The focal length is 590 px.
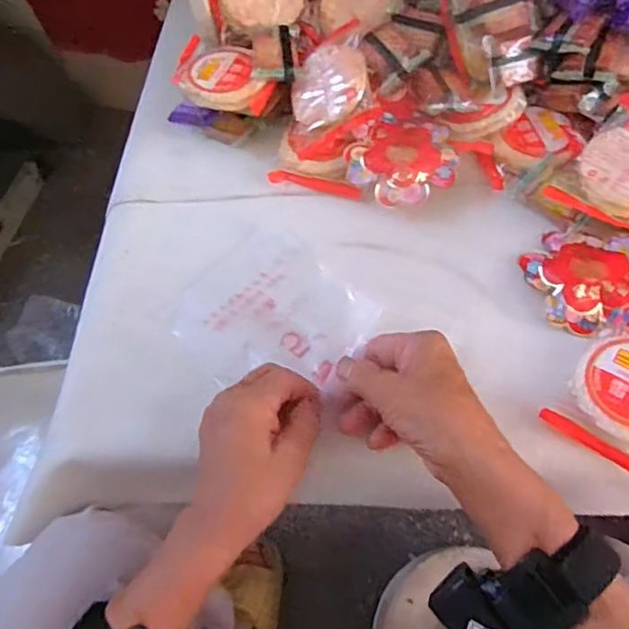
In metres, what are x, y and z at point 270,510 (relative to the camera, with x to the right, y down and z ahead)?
(-0.026, 0.117, 0.358)

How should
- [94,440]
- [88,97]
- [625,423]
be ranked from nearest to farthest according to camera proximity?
[625,423] → [94,440] → [88,97]

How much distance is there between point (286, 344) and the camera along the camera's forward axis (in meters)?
0.458

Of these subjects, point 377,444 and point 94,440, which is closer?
point 377,444

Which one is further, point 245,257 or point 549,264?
point 245,257

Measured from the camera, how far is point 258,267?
19.47 inches

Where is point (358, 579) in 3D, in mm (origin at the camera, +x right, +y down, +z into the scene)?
(63, 367, 823)

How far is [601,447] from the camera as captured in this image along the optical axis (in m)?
0.382

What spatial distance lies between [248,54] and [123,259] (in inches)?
8.66

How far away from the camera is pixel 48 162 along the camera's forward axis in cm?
113.7

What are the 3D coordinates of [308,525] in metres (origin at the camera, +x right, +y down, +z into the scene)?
(-0.008, 0.304, 0.859)

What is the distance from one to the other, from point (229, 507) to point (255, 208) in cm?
27.9

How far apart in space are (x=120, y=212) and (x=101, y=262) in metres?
0.052

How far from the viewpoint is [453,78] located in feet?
1.713

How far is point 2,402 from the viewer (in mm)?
749

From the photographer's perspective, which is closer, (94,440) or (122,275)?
(94,440)

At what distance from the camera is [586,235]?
463 millimetres

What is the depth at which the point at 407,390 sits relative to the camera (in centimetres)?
34.6

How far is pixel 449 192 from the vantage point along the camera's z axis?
503 millimetres

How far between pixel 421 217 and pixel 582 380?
0.621 feet

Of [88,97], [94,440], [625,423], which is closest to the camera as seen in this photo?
[625,423]

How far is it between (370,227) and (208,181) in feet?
0.540

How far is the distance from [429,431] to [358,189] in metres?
0.248
